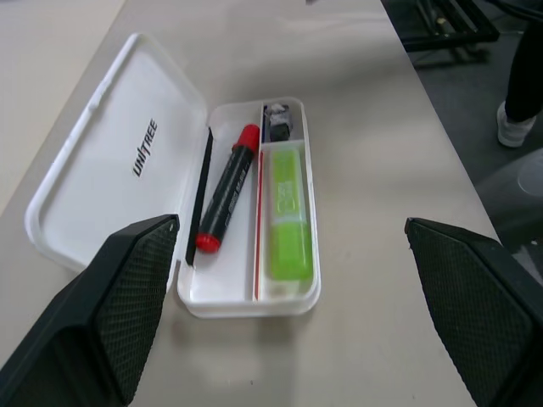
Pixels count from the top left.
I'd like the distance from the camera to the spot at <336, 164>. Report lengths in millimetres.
about 262 mm
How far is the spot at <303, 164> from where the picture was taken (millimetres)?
about 254 mm
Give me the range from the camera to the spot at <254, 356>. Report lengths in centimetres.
about 18.6 cm
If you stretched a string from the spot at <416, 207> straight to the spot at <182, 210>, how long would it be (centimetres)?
about 16.1 cm
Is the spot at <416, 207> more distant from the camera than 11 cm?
yes
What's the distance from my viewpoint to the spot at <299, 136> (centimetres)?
about 28.7 cm
